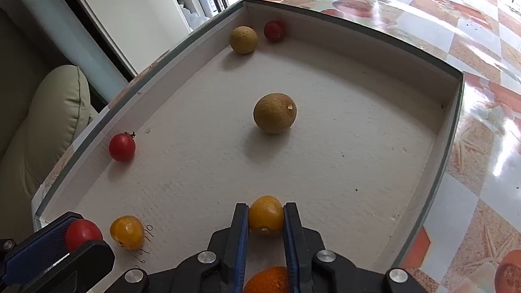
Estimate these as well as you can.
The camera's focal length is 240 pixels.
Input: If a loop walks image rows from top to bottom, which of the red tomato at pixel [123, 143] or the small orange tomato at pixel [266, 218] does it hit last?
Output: The small orange tomato.
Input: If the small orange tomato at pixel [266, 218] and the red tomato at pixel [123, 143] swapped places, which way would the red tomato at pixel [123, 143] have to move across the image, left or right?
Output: Right.
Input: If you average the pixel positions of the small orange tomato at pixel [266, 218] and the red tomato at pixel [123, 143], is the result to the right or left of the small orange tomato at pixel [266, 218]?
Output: Left.
